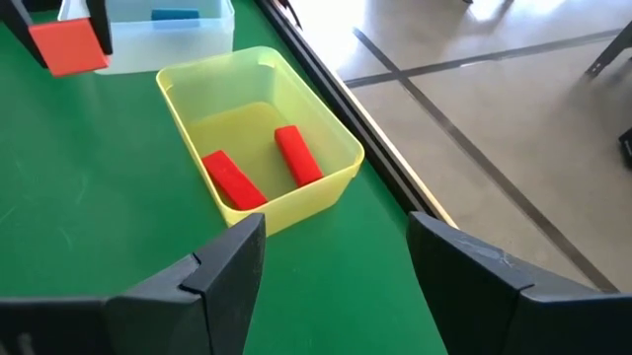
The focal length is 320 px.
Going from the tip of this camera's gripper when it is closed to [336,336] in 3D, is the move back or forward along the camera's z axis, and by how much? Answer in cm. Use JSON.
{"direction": "forward", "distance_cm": 13.1}

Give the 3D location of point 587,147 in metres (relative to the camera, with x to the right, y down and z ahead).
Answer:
(1.513, -0.158, 1.760)

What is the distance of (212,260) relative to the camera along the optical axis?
0.234 feet

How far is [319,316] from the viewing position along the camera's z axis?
24.8 centimetres

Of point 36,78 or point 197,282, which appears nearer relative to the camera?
point 197,282

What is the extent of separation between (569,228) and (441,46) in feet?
4.785

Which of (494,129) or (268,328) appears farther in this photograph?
(494,129)

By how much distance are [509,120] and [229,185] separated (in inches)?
77.56

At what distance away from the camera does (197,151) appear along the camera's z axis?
334 millimetres

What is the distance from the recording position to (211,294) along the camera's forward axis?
0.063m

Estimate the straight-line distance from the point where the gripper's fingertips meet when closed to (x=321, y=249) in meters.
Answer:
0.180

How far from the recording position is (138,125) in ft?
1.138

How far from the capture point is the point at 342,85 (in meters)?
0.415

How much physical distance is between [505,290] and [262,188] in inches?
10.54

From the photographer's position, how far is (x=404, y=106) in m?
1.791

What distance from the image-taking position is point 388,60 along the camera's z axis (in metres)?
2.074

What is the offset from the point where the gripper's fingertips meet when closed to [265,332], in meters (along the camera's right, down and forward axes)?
(-0.047, 0.097, 0.127)

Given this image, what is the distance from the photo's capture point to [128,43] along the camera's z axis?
363 millimetres

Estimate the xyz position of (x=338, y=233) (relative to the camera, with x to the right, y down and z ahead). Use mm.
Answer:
(22, 53, 295)

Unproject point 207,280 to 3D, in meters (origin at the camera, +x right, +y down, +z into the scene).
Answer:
(-0.021, 0.021, 0.063)

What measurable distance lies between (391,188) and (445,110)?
167.4cm

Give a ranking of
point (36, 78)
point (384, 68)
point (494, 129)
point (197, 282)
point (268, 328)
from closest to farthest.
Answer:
point (197, 282) < point (268, 328) < point (36, 78) < point (494, 129) < point (384, 68)

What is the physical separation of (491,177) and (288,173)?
58.87 inches

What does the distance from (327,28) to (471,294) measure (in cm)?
241.0

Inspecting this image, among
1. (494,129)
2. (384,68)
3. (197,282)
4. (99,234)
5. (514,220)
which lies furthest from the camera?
(384,68)

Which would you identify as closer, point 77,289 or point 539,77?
point 77,289

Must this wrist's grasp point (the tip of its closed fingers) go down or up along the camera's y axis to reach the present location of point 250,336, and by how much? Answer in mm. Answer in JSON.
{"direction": "down", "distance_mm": 99}
